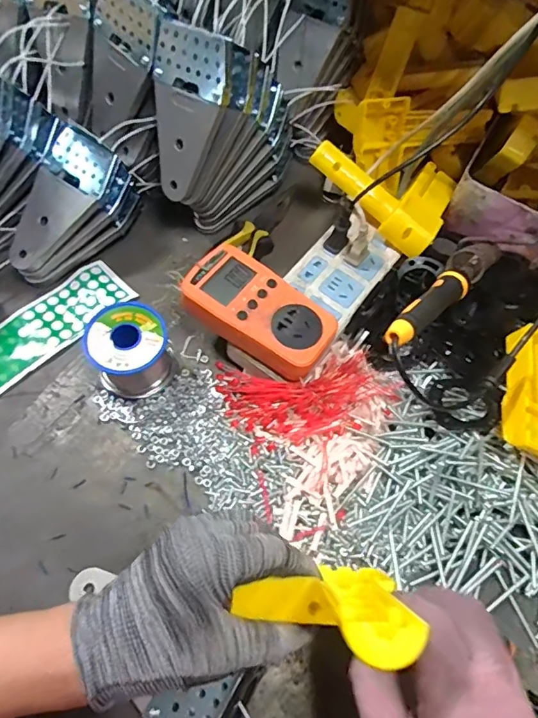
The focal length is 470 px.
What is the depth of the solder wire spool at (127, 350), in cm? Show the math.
Endpoints: (129, 301), (129, 399)
True span: about 8.4 cm
Span in pixels = 399 - 301 = 98 px
Distance from the camera = focal length * true span / span in pixels = 470 * 8.4 / 98 = 40.3 cm
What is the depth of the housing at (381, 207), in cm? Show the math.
Endpoints: (323, 141), (428, 246)
True span: about 15.2 cm
Span in pixels = sqrt((428 - 323)^2 + (246 - 141)^2) = 148 px
Distance from the camera = focal length * true span / span in pixels = 470 * 15.2 / 148 = 48.3 cm
